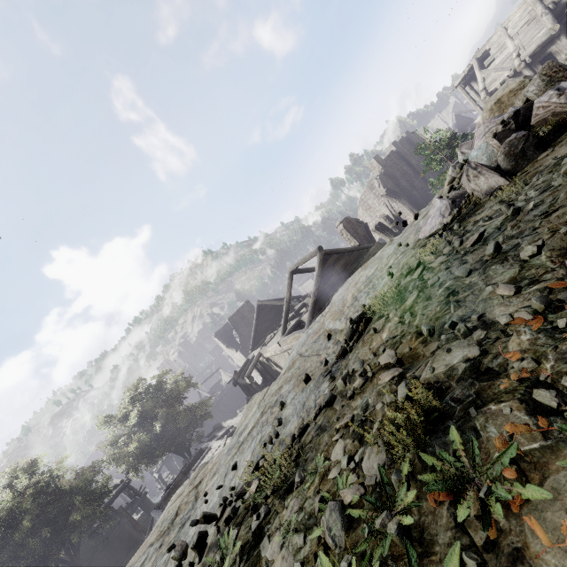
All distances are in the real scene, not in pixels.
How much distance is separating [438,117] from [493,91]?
215ft

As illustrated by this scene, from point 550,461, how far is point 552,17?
1222 inches

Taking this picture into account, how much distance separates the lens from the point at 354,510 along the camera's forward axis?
46.9 inches

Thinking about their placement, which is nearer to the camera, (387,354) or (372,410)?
(372,410)

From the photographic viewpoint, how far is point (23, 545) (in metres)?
17.9

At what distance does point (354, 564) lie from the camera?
40.5 inches

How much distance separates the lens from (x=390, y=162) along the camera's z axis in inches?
1355

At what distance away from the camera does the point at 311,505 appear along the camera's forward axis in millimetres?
1542

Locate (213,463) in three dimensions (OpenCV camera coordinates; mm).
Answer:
(-1016, 2601, 4090)

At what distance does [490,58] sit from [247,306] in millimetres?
34933

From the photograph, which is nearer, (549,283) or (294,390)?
(549,283)

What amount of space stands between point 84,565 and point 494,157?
40.1 metres

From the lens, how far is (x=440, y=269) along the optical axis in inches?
102

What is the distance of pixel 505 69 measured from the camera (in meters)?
21.5

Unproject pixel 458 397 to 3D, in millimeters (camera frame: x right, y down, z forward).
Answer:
(803, 523, 1302)

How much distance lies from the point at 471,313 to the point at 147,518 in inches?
1699

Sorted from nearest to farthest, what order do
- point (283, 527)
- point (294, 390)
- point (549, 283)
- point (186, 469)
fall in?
point (549, 283), point (283, 527), point (294, 390), point (186, 469)

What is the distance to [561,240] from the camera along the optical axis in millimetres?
1593

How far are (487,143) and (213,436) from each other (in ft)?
80.0

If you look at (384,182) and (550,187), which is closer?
(550,187)

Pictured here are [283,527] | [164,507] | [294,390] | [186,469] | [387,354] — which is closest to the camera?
[283,527]

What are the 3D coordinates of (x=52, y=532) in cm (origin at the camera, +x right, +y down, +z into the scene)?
(-1566, 1686, 1923)

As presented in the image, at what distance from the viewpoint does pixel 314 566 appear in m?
1.21
